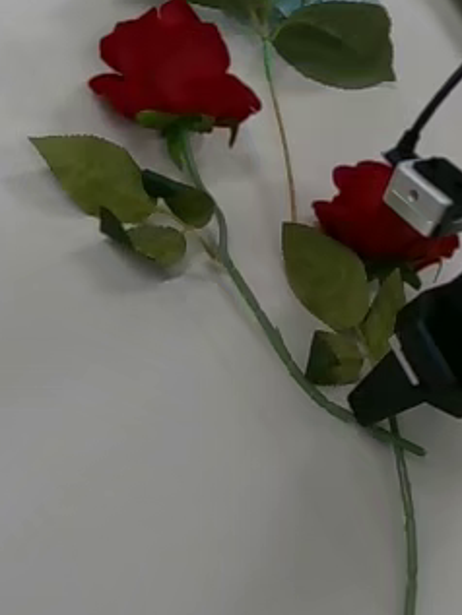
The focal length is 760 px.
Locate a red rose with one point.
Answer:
[377,214]

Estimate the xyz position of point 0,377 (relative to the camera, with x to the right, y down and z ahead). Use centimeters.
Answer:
(-11.0, 3.4, 37.0)

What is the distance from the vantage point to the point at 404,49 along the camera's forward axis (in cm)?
62.7

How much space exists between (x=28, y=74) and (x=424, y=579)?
369mm

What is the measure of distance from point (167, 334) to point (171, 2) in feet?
0.615

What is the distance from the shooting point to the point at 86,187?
42.4cm

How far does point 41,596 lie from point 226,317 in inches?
7.00

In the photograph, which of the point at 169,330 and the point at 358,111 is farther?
the point at 358,111

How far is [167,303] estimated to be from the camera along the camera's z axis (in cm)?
42.6

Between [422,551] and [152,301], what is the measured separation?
20.6cm

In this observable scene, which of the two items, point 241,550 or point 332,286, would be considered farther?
point 332,286

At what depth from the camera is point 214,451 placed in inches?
15.70

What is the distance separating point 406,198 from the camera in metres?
0.393

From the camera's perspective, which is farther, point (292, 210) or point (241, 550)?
point (292, 210)

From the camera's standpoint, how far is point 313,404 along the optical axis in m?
0.436

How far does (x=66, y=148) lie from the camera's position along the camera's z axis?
419mm

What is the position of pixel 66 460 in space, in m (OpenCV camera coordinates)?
(-0.077, 0.073, 0.366)

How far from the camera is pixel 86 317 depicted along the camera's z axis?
40.3cm
